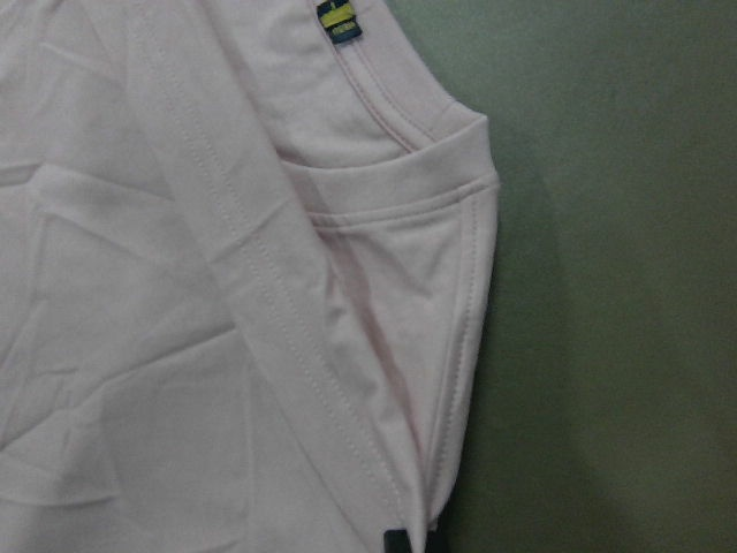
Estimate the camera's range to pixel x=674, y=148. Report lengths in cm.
17.6 centimeters or so.
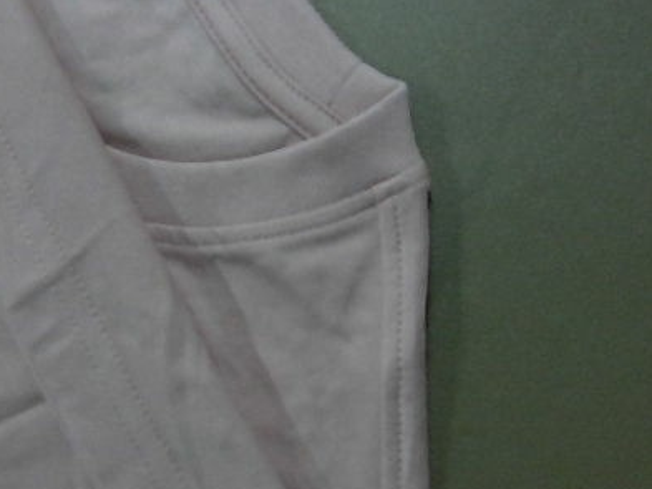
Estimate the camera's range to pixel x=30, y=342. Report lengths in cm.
19.1 centimeters or so.
